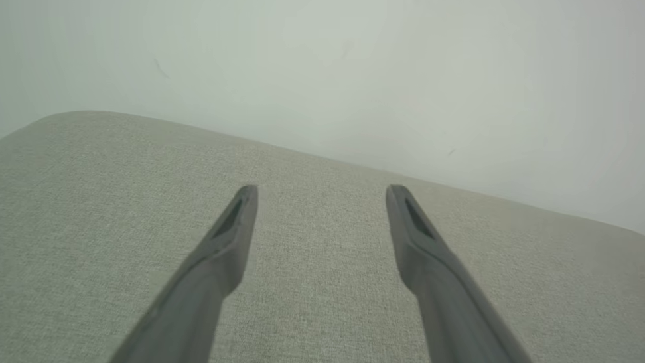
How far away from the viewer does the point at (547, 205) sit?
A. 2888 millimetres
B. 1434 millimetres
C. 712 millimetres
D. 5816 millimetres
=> C.
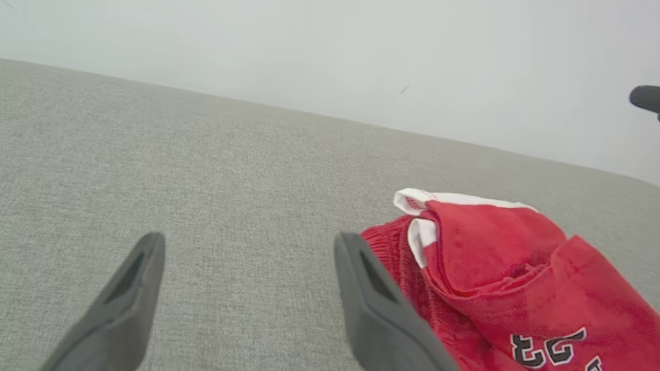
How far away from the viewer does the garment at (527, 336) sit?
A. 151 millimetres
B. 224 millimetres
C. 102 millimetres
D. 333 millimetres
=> B.
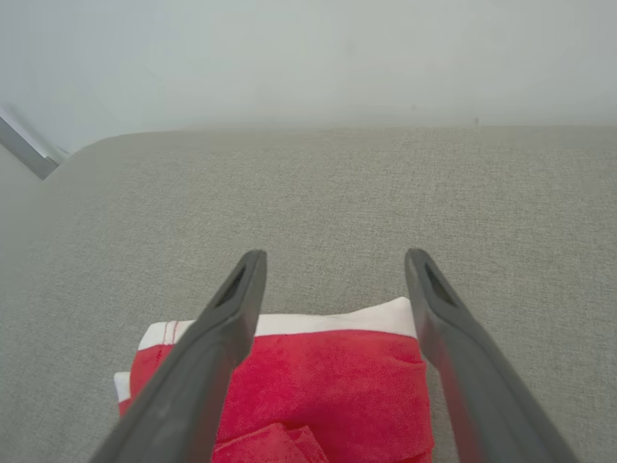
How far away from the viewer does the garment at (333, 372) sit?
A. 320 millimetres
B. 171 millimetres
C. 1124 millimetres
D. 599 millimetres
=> B.
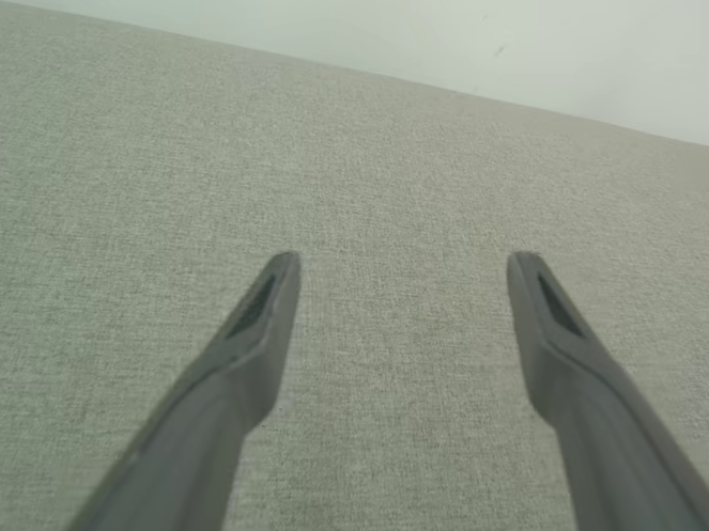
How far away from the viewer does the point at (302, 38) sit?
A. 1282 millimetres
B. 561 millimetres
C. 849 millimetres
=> B.
